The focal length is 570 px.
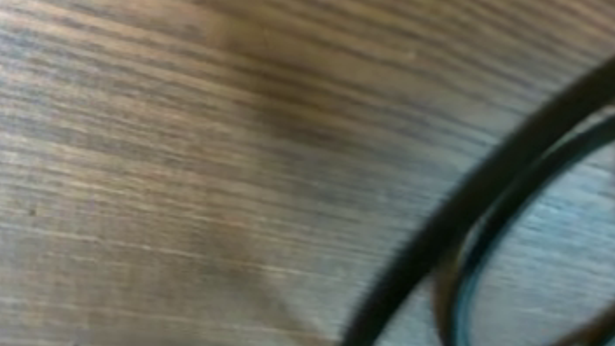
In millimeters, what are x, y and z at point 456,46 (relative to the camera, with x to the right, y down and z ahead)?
(30, -26, 116)

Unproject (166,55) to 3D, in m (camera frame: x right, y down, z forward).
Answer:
(-0.025, -0.021, 0.101)

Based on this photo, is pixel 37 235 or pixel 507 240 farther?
pixel 507 240

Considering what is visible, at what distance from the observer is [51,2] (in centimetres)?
9.4

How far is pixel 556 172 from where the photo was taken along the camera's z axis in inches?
5.17

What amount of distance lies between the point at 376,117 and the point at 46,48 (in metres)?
0.062

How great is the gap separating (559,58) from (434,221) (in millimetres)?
45

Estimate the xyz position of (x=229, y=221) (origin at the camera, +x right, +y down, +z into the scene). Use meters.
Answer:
(-0.016, 0.010, 0.115)

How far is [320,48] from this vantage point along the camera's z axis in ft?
0.355

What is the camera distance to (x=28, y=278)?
10.8 centimetres

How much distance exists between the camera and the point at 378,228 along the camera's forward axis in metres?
0.125

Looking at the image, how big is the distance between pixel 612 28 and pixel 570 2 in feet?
0.044

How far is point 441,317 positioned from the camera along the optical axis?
5.47 inches

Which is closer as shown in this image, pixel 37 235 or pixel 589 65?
pixel 37 235

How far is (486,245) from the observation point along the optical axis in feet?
0.436

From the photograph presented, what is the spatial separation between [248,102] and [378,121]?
0.089ft

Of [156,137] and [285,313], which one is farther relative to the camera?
[285,313]

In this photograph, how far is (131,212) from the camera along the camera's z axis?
0.357 ft

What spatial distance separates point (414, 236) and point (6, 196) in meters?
0.083

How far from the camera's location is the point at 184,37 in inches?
3.97
